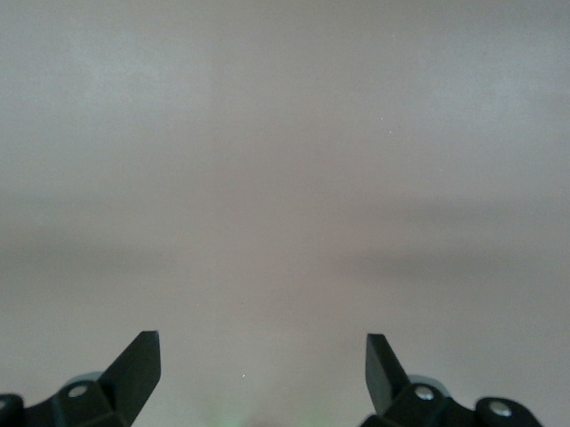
Give me the range from the camera to the point at (361, 285). 56.7 cm
Distance of the point at (10, 182) from the lens? 54.2 cm
If you measured straight from the point at (239, 10) to the point at (10, 182) with a ruler, what would you get? 43.3 cm
Which is further into the scene, the point at (239, 10) or the point at (135, 300)? The point at (135, 300)
Q: distance between the point at (267, 143) and the point at (361, 285)? 27.0 cm
